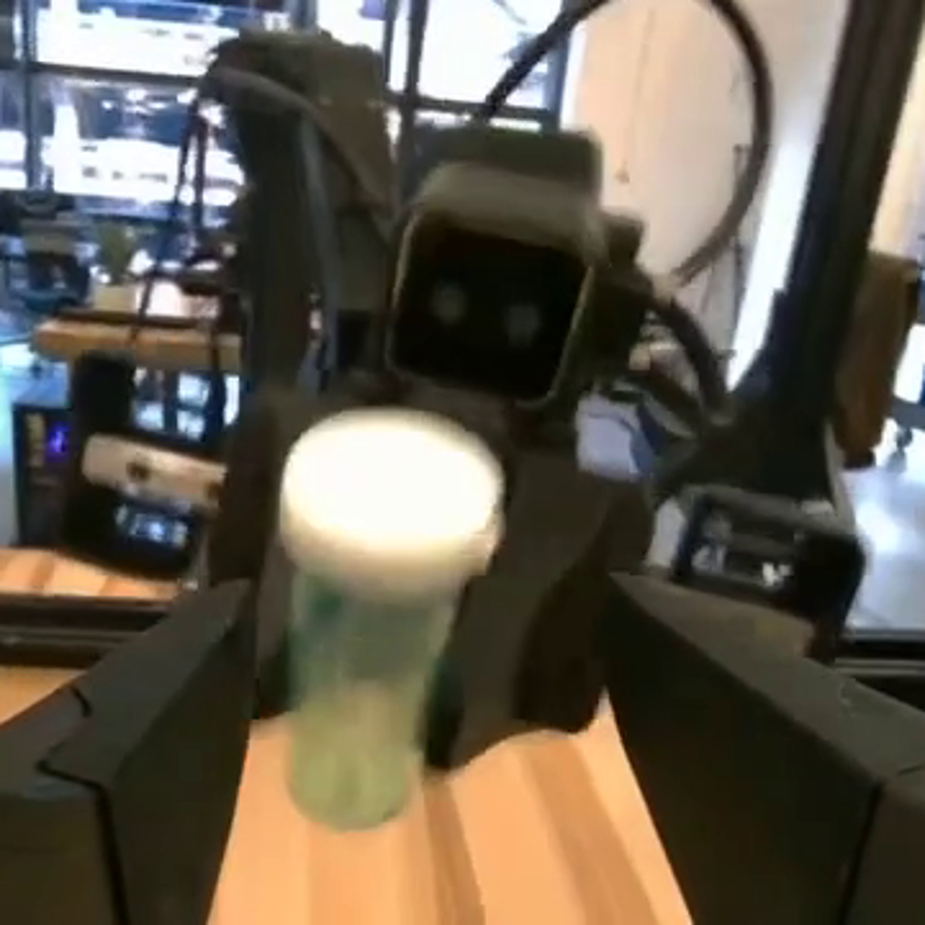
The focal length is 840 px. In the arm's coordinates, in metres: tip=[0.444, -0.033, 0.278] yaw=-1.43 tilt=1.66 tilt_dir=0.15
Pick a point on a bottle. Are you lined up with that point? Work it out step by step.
Bottle: pixel (381, 617)
Spot straight below the gripper: (427, 615)
Offset right in the picture ≈ -0.007 m
Offset up in the picture ≈ -0.004 m
Picture right, in the arm's axes = (cos(yaw), sin(yaw)) = (cos(-1.43), sin(-1.43)) = (0.140, -0.990)
Picture up, in the arm's axes = (-sin(yaw), cos(yaw)) = (0.990, 0.140)
Move = offset right × picture right + offset up × picture up = -0.007 × (0.140, -0.990) + (-0.004) × (0.990, 0.140) = (-0.005, 0.006) m
Goal = tip + move = (0.444, -0.033) + (-0.005, 0.006) = (0.439, -0.027) m
Distance to move = √((-0.005)² + 0.006²) = 0.008 m
Lined up (within 0.02 m)? 0.008 < 0.02, so yes
